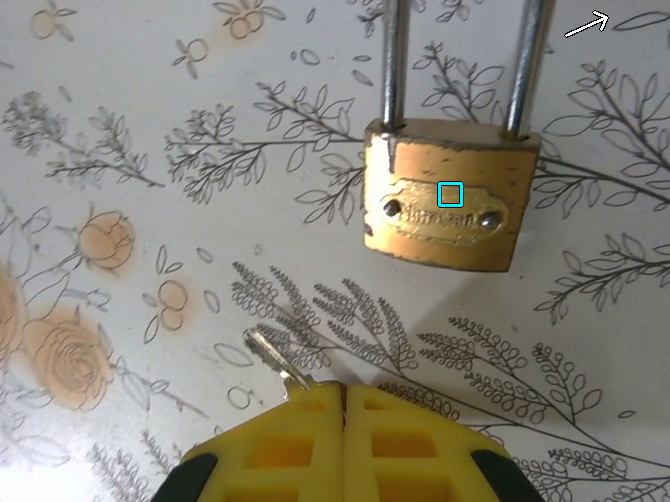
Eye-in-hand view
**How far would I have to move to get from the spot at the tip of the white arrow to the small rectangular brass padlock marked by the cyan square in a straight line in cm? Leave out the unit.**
5.0

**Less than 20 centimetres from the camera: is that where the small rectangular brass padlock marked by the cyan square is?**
Yes

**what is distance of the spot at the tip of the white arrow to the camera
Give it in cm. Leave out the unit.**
8.0

